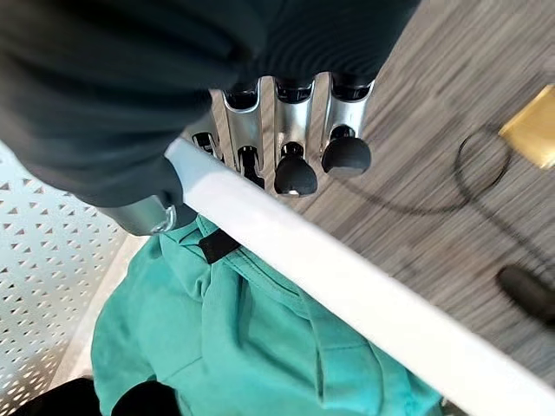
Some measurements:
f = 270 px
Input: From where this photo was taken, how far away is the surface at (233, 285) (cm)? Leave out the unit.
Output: 16.0
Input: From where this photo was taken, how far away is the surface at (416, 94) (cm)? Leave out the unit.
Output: 63.4
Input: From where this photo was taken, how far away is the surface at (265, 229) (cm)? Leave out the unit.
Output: 8.7
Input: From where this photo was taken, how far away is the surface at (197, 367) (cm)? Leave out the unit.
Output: 16.8
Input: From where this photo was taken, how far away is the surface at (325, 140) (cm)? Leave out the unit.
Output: 13.5
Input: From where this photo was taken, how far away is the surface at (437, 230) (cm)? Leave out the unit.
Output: 61.1
